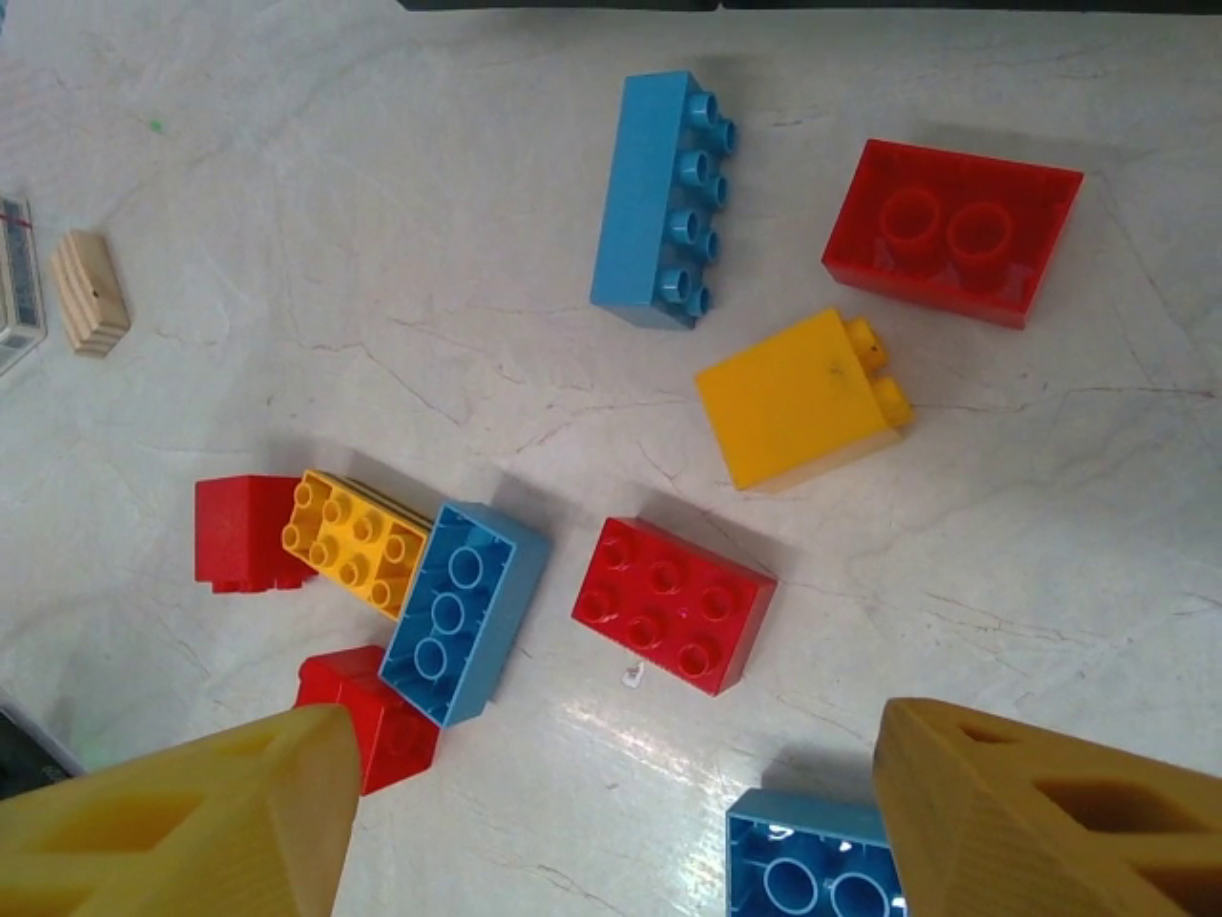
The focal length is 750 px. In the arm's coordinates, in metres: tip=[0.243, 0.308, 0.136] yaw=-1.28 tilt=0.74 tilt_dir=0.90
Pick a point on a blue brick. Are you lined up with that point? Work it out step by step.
Blue brick: at (669, 186)
Going straight down, the gripper lands at: (823, 641)
Gap right in the image: about -0.028 m
Gap up in the image: about 0.120 m
Image right, in the arm's axes = (cos(yaw), sin(yaw)) = (cos(-1.28), sin(-1.28)) = (0.287, -0.958)
Image up, in the arm's axes = (-sin(yaw), cos(yaw)) = (0.958, 0.287)
Move = gap right * image right + gap up * image up = -0.028 * (0.287, -0.958) + 0.120 * (0.958, 0.287) = (0.107, 0.061) m
New position = tip + move = (0.243, 0.308) + (0.107, 0.061) = (0.350, 0.369) m
Length of the move = sqrt(0.107^2 + 0.061^2) = 0.123 m
Lined up (within 0.02 m)? 0.123 >= 0.02, so no
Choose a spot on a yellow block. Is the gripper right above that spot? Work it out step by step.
Yellow block: at (795, 405)
Going straight down, the gripper lands at: (823, 641)
Gap right in the image: about 0.003 m
Gap up in the image: about 0.059 m
Image right, in the arm's axes = (cos(yaw), sin(yaw)) = (cos(-1.28), sin(-1.28)) = (0.287, -0.958)
Image up, in the arm's axes = (-sin(yaw), cos(yaw)) = (0.958, 0.287)
Move = gap right * image right + gap up * image up = 0.003 * (0.287, -0.958) + 0.059 * (0.958, 0.287) = (0.057, 0.014) m
New position = tip + move = (0.243, 0.308) + (0.057, 0.014) = (0.300, 0.322) m
Length of the move = sqrt(0.057^2 + 0.014^2) = 0.059 m
Lined up (within 0.02 m)? 0.059 >= 0.02, so no
